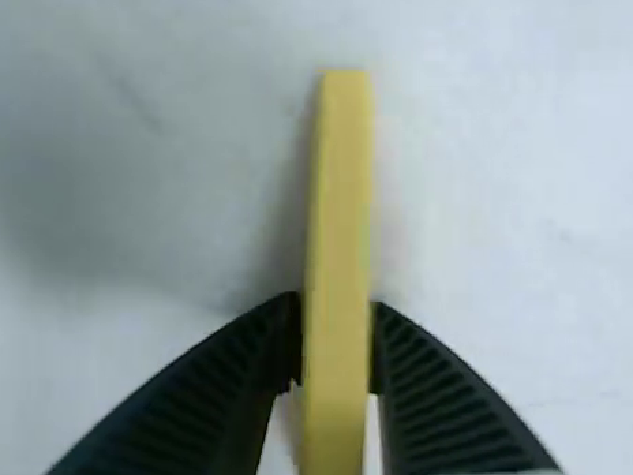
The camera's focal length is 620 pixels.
1. Depth check: is the spot at pixel (x=131, y=462) in front of the spot at pixel (x=265, y=332) from the camera's point of view? (yes/no)
yes
2. distance camera the spot at pixel (x=430, y=410)
about 3.8 in
3. The spot at pixel (x=236, y=382) vs the spot at pixel (x=120, y=373): is the first one farther from the camera? (yes/no)
no
4. Distance of the spot at pixel (x=212, y=414) from the lens?
about 3.8 in
5. Find the distance between the spot at pixel (x=123, y=468) and the camera.
about 3.4 in
6. need distance the spot at pixel (x=430, y=410) to the spot at pixel (x=120, y=373)
about 4.0 in
7. Please compute the straight-line distance between the spot at pixel (x=236, y=382) and the spot at pixel (x=131, y=462).
about 0.8 in
8. Next, the distance between the spot at pixel (x=212, y=414) and the spot at pixel (x=265, y=332).
about 0.9 in
